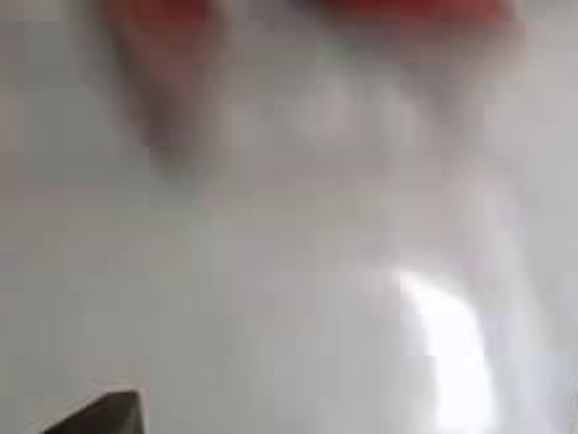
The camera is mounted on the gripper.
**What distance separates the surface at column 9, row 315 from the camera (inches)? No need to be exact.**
Roughly 10 in from the viewpoint.

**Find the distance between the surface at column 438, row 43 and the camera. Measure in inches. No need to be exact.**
I'd say 11 in.

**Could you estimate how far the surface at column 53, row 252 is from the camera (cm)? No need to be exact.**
Estimated at 25 cm.

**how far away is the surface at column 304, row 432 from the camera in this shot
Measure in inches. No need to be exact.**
9 in, roughly.

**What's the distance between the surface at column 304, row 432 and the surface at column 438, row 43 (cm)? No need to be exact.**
roughly 13 cm

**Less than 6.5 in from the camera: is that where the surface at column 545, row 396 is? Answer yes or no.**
No

